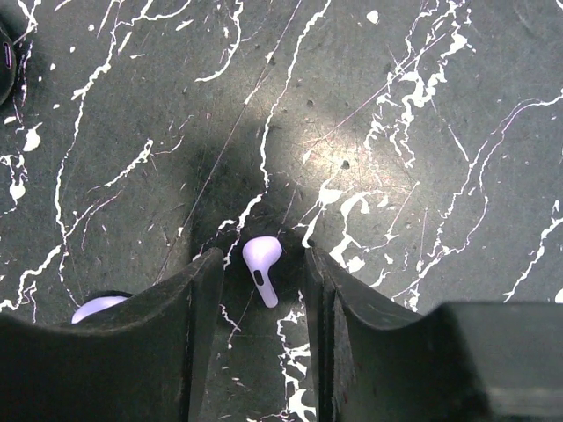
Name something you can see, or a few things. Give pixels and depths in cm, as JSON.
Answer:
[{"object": "lavender earbud", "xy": [260, 262], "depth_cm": 14.1}]

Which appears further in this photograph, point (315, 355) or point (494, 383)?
point (315, 355)

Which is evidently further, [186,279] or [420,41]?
[420,41]

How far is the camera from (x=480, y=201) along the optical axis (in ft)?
0.509

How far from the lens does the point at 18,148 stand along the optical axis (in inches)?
5.52

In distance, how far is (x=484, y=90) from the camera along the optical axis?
146 millimetres

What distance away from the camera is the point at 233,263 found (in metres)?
0.154

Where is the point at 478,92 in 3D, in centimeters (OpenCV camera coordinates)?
(8.4, -5.2, 14.6)

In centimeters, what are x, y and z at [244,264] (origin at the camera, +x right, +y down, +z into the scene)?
(-1.7, 2.2, 15.5)

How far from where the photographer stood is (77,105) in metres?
0.138

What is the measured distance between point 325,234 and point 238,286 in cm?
4.5

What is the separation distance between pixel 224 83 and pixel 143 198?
0.193ft

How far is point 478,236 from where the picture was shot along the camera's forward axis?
158 mm

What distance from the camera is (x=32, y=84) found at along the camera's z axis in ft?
0.446

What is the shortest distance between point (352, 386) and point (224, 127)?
110 millimetres

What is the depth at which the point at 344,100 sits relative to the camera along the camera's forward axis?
0.143 meters

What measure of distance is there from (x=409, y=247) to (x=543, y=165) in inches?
2.74

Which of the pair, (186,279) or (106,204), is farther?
(106,204)
